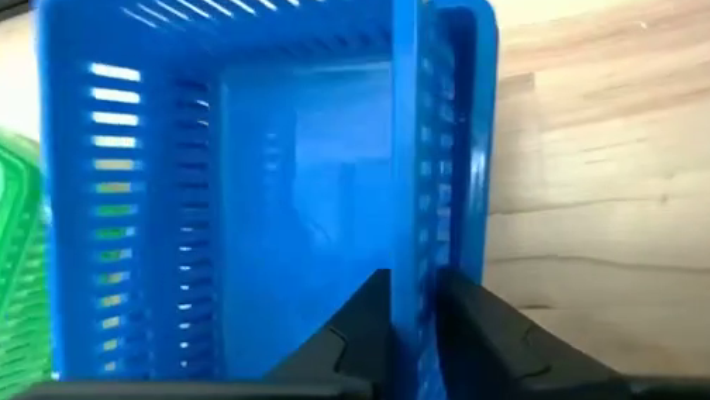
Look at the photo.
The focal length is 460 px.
The depth of point (165, 155) exceeds that of point (478, 241) by 54 mm.
The z-distance from the camera to point (64, 3) is 139 mm.
Seen from the camera, point (357, 197) lies at a depth of 173 mm.
